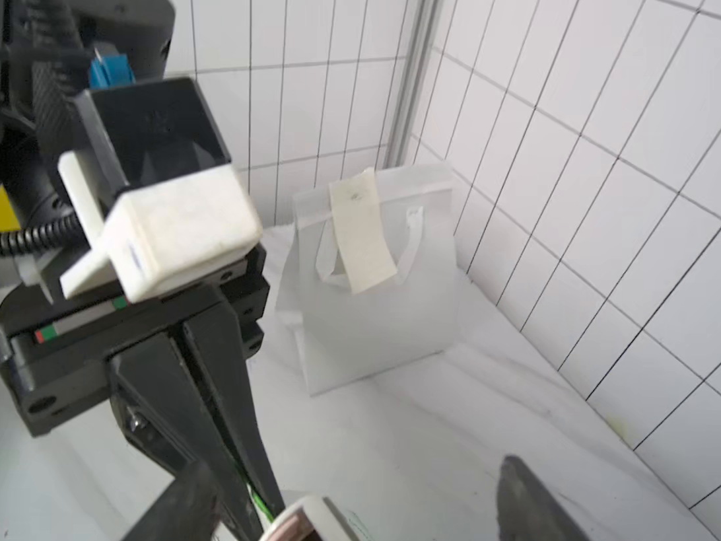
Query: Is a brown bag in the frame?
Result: no
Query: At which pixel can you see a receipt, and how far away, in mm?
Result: x=361, y=230, 543mm
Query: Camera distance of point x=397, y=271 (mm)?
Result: about 575mm
